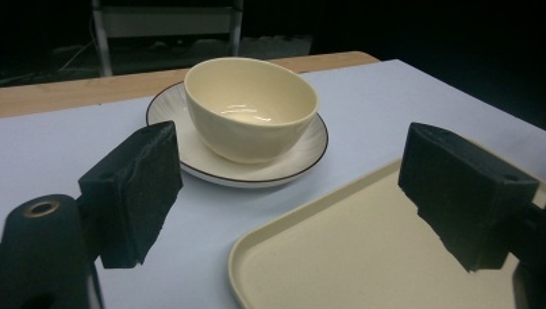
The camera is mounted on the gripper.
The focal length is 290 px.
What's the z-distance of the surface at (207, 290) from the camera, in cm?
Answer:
19.1 centimeters
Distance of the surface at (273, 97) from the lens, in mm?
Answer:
315 millimeters
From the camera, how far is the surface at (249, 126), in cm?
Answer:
22.1 centimeters
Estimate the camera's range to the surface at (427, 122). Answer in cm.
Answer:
44.5 centimeters
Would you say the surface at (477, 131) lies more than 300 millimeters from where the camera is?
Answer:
yes
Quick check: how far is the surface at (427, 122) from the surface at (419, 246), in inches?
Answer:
10.1 inches
